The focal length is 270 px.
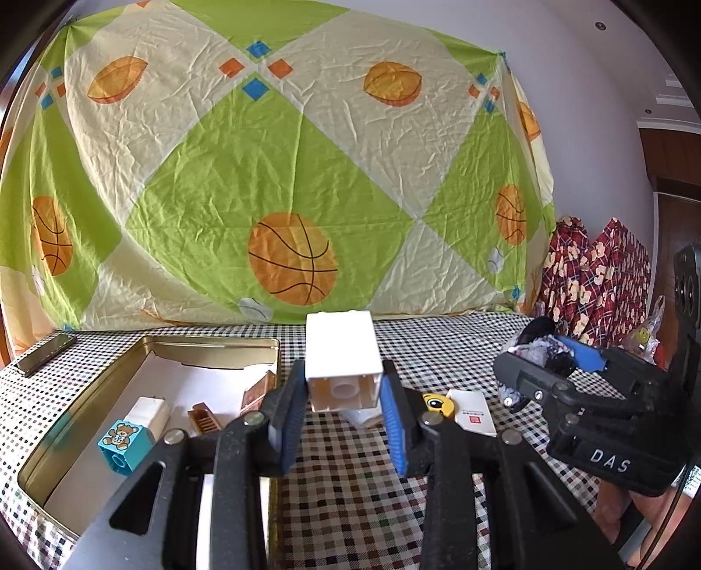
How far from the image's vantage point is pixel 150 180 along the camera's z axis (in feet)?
1.062

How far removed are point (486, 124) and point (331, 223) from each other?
487 mm

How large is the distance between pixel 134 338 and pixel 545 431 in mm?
639

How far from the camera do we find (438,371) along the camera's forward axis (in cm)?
35.5

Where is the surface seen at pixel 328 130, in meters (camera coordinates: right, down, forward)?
(-0.025, -0.294, 0.400)

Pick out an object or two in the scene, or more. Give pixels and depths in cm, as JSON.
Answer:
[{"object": "checked tablecloth", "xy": [351, 482], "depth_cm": 17.7}, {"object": "gold tin box", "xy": [259, 347], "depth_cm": 31.7}, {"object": "white toy building block", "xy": [342, 362], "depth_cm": 10.8}]

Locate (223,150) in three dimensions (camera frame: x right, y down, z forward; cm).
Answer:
(-19.4, -24.2, 35.4)

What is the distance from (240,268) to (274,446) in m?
0.388

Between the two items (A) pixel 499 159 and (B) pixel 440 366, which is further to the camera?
(A) pixel 499 159

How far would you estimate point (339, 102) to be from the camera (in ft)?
1.280

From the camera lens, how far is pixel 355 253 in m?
0.473

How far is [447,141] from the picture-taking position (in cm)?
47.3

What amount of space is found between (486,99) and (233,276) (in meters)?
0.735

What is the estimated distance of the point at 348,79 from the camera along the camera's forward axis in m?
0.380

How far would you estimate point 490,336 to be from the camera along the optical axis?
0.483 m

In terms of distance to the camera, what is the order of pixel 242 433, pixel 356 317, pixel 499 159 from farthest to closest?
pixel 499 159
pixel 356 317
pixel 242 433

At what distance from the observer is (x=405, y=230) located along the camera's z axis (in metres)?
0.493
